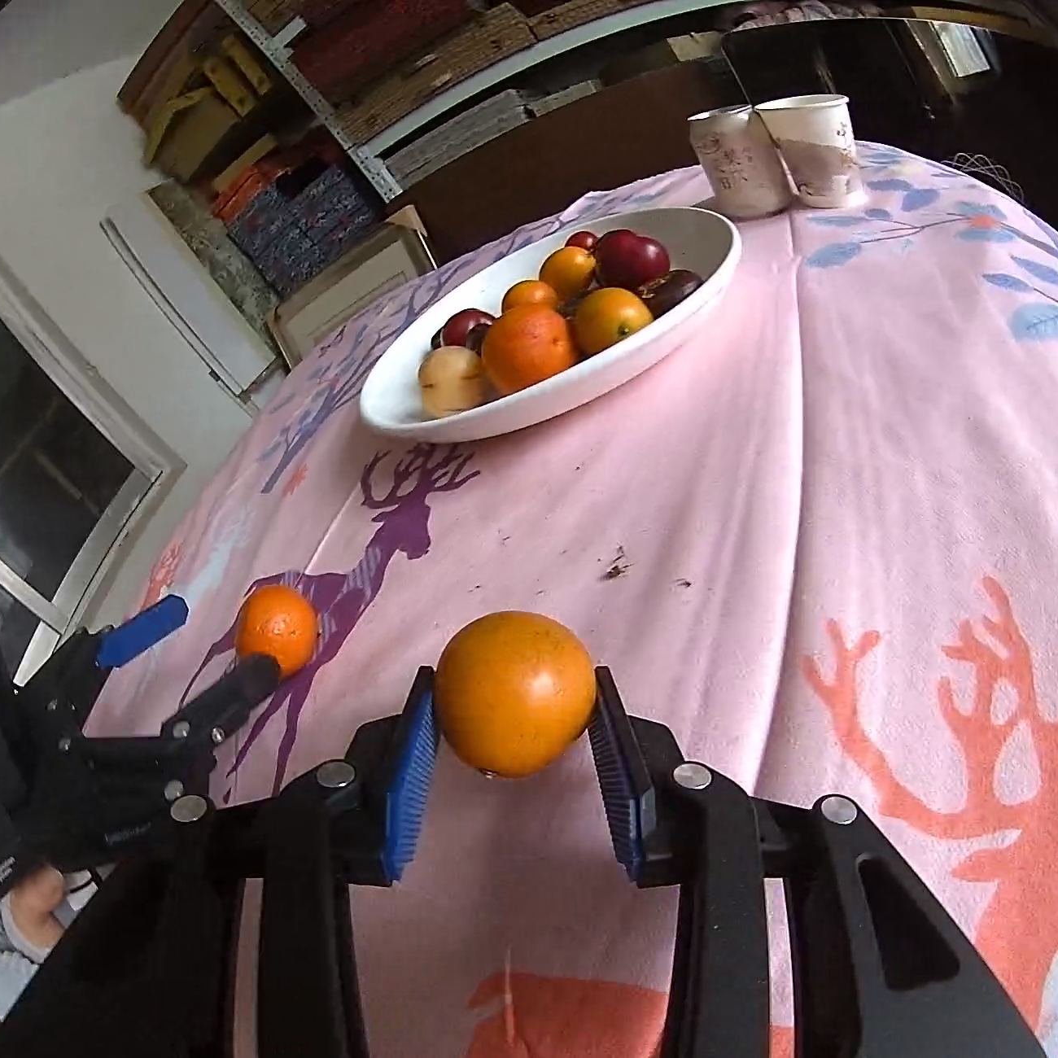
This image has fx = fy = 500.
Which way should the camera turn, right or left, for the white plate at <700, 240> to still be visible after whatever is at the centre of the current view has left the frame?
Right
Does the pale yellow fruit at <452, 376> fail to be farther from the lens than the smooth orange fruit at <514, 677>?
No
After a vertical flip of this frame, where would the white plate at <700, 240> appear: left or right?
Right
Assuming the smooth orange fruit at <514, 677> and the pale yellow fruit at <452, 376> were identical in real size, which would cover more pixels, the pale yellow fruit at <452, 376> or the smooth orange fruit at <514, 677>?
The smooth orange fruit
